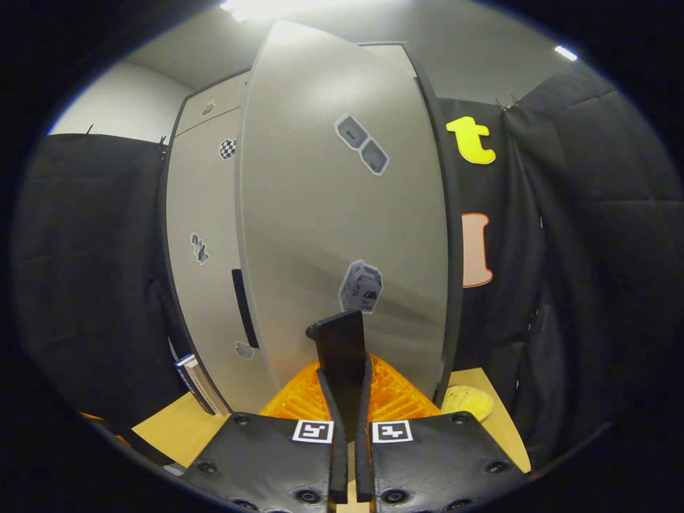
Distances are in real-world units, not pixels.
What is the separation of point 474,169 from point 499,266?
0.451 metres

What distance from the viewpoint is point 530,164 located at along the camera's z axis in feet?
2.063

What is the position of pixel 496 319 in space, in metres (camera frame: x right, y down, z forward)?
(0.638, 0.294, 0.756)

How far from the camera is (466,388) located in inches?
20.85

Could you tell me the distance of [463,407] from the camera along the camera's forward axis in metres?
0.444

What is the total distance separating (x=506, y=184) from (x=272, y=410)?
3.430ft

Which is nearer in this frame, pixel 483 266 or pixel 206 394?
pixel 206 394

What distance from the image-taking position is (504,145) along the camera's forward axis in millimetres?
706

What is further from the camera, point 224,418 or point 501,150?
point 501,150

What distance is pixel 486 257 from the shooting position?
74.8 cm

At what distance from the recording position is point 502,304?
74.6 centimetres

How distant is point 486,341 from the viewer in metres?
0.775

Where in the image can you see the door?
(335, 214)

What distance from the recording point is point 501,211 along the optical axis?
731 mm

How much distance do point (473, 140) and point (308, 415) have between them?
1069 mm

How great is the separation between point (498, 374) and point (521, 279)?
50.2 cm

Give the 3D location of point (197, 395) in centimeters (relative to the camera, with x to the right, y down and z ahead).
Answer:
(-47.5, 49.9, 49.0)

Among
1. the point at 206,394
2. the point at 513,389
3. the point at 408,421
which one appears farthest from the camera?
the point at 513,389
